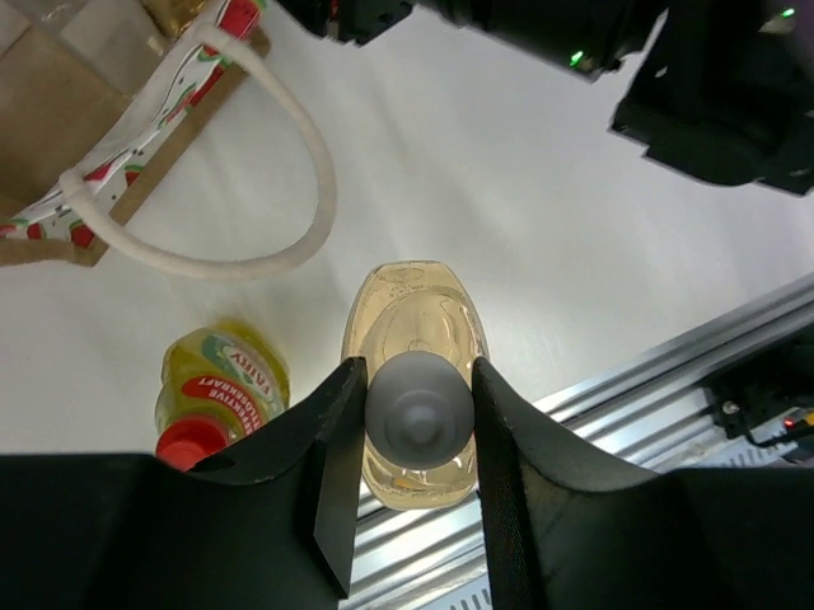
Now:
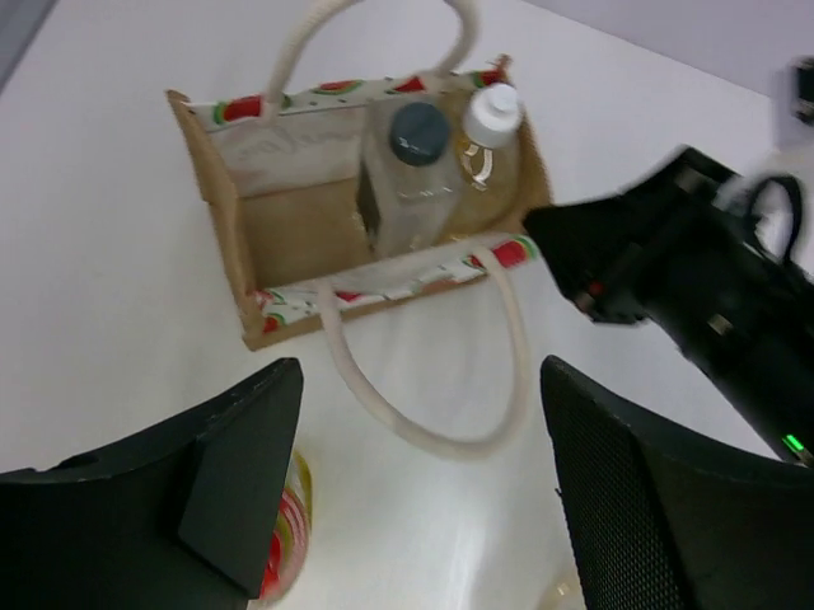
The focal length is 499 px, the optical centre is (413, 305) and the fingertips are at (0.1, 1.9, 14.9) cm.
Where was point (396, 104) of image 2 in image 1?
out of view
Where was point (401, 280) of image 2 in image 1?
[150, 119]
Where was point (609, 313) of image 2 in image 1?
[364, 27]
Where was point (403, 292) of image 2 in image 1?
[154, 135]
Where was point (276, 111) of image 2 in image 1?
out of view
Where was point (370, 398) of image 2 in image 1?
[185, 263]
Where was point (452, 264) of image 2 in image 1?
[188, 69]
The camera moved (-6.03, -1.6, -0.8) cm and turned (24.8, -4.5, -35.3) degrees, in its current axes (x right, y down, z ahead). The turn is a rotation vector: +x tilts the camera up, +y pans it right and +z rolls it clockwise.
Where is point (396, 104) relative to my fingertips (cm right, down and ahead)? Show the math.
Same point in image 1: out of view, so can't triangulate
Depth ≈ 30.5 cm
Right of the camera = (x - centre x) · depth / focal length = (396 - 413) · 30.5 / 499 = -1.0 cm
Down from the camera = (y - centre y) · depth / focal length = (104 - 305) · 30.5 / 499 = -12.3 cm
Offset = (right, down, depth) - fingertips = (-1.0, -12.3, 30.5) - (0.1, 1.9, 14.9) = (-1.1, -14.2, 15.6) cm
Would closing now pinch that exact spot? no
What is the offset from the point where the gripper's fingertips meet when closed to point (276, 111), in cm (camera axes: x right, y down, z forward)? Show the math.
Same point in image 1: out of view, so can't triangulate
Depth ≈ 30.3 cm
Right of the camera = (x - centre x) · depth / focal length = (276 - 413) · 30.3 / 499 = -8.3 cm
Down from the camera = (y - centre y) · depth / focal length = (111 - 305) · 30.3 / 499 = -11.8 cm
Offset = (right, down, depth) - fingertips = (-8.3, -11.8, 30.3) - (0.1, 1.9, 14.9) = (-8.4, -13.7, 15.4) cm
Would closing now pinch that exact spot? no
